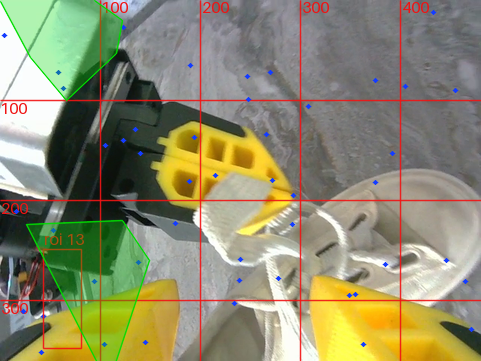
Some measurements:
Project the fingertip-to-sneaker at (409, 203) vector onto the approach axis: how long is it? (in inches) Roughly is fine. 4 inches
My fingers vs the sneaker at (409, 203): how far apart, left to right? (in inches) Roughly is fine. right: 4 inches
